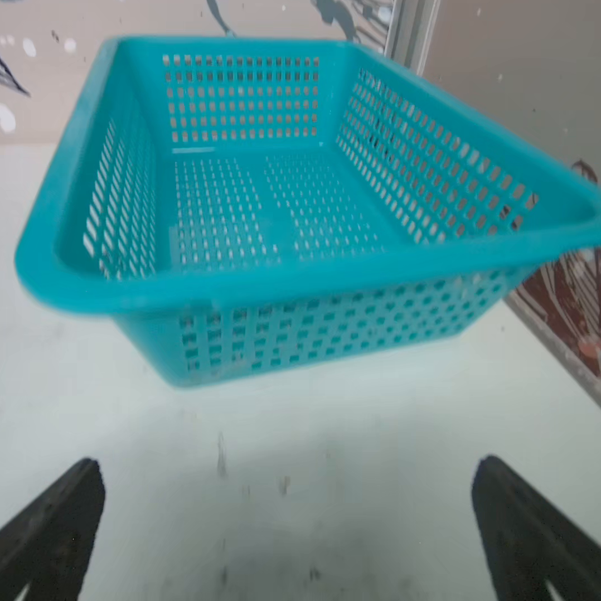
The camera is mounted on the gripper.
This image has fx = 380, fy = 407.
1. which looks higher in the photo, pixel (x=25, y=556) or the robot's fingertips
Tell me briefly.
The robot's fingertips are higher in the photo.
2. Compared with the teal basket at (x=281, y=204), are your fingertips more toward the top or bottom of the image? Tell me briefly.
The fingertips are closer to the bottom edge than the teal basket at (x=281, y=204).
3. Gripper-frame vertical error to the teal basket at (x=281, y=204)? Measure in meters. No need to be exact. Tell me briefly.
The gripper should go 0.03m down.
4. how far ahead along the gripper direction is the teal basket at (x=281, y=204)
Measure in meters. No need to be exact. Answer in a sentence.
Along the gripper's pointing direction, the teal basket at (x=281, y=204) lies ahead of the fingertips by 0.27m.
